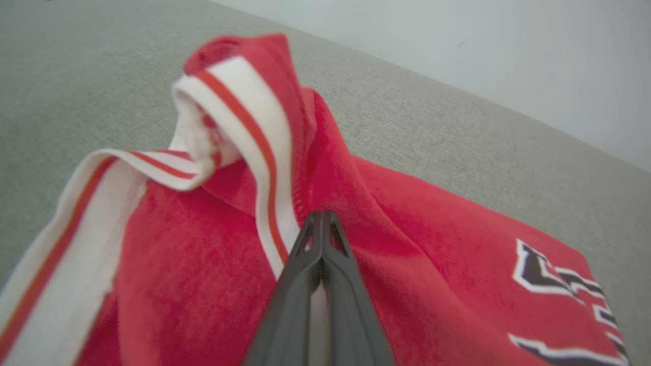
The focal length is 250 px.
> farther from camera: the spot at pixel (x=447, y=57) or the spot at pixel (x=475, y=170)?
spot at pixel (x=447, y=57)
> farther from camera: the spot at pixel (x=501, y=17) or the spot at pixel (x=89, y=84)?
spot at pixel (x=501, y=17)
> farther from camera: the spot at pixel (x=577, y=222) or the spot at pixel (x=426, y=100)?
spot at pixel (x=426, y=100)
